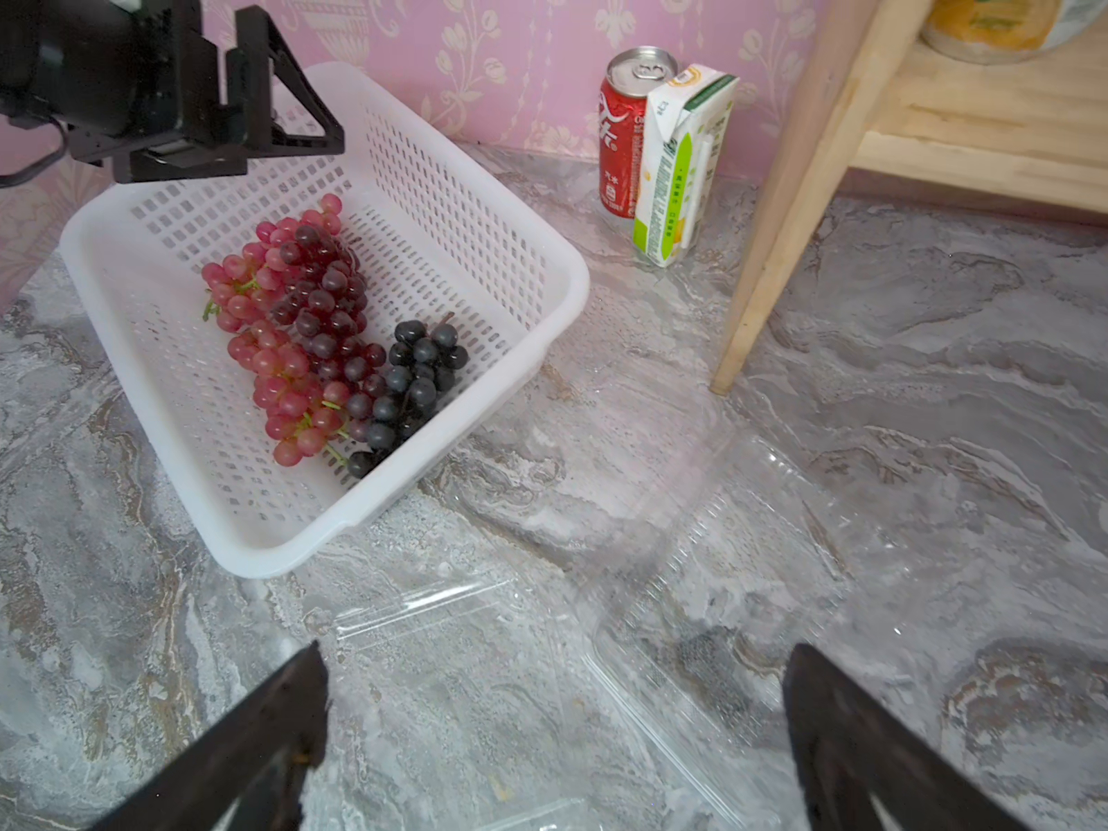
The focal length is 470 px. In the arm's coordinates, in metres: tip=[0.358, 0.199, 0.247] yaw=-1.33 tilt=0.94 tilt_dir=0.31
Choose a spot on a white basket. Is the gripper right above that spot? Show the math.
White basket: at (457, 249)
Going straight down, the gripper lands at: (580, 670)
Gap right in the image ~ -0.100 m
Gap up in the image ~ 0.305 m
Image right, in the arm's axes = (cos(yaw), sin(yaw)) = (cos(-1.33), sin(-1.33)) = (0.238, -0.971)
Image up, in the arm's axes = (-sin(yaw), cos(yaw)) = (0.971, 0.238)
Move = gap right * image right + gap up * image up = -0.100 * (0.238, -0.971) + 0.305 * (0.971, 0.238) = (0.272, 0.170) m
Goal = tip + move = (0.358, 0.199) + (0.272, 0.170) = (0.630, 0.369) m
Distance to move = sqrt(0.272**2 + 0.170**2) = 0.321 m
Lined up (within 0.02 m)? 0.321 >= 0.02, so no
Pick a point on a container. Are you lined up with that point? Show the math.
Container: at (974, 30)
Going straight down, the gripper lands at: (580, 670)
Gap right in the image ~ 0.151 m
Gap up in the image ~ 0.190 m
Image right, in the arm's axes = (cos(yaw), sin(yaw)) = (cos(-1.33), sin(-1.33)) = (0.238, -0.971)
Image up, in the arm's axes = (-sin(yaw), cos(yaw)) = (0.971, 0.238)
Move = gap right * image right + gap up * image up = 0.151 * (0.238, -0.971) + 0.190 * (0.971, 0.238) = (0.220, -0.101) m
Goal = tip + move = (0.358, 0.199) + (0.220, -0.101) = (0.578, 0.098) m
Distance to move = sqrt(0.220**2 + (-0.101)**2) = 0.242 m
Lined up (within 0.02 m)? 0.242 >= 0.02, so no
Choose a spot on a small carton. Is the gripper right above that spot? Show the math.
Small carton: at (687, 111)
Going straight down, the gripper lands at: (580, 670)
Gap right in the image ~ 0.078 m
Gap up in the image ~ 0.289 m
Image right, in the arm's axes = (cos(yaw), sin(yaw)) = (cos(-1.33), sin(-1.33)) = (0.238, -0.971)
Image up, in the arm's axes = (-sin(yaw), cos(yaw)) = (0.971, 0.238)
Move = gap right * image right + gap up * image up = 0.078 * (0.238, -0.971) + 0.289 * (0.971, 0.238) = (0.299, -0.007) m
Goal = tip + move = (0.358, 0.199) + (0.299, -0.007) = (0.657, 0.192) m
Distance to move = sqrt(0.299**2 + (-0.007)**2) = 0.299 m
Lined up (within 0.02 m)? 0.299 >= 0.02, so no
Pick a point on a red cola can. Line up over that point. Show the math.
Red cola can: at (641, 67)
Going straight down, the gripper lands at: (580, 670)
Gap right in the image ~ 0.059 m
Gap up in the image ~ 0.379 m
Image right, in the arm's axes = (cos(yaw), sin(yaw)) = (cos(-1.33), sin(-1.33)) = (0.238, -0.971)
Image up, in the arm's axes = (-sin(yaw), cos(yaw)) = (0.971, 0.238)
Move = gap right * image right + gap up * image up = 0.059 * (0.238, -0.971) + 0.379 * (0.971, 0.238) = (0.382, 0.033) m
Goal = tip + move = (0.358, 0.199) + (0.382, 0.033) = (0.740, 0.232) m
Distance to move = sqrt(0.382**2 + 0.033**2) = 0.383 m
Lined up before moving (within 0.02 m)? 0.383 >= 0.02, so no
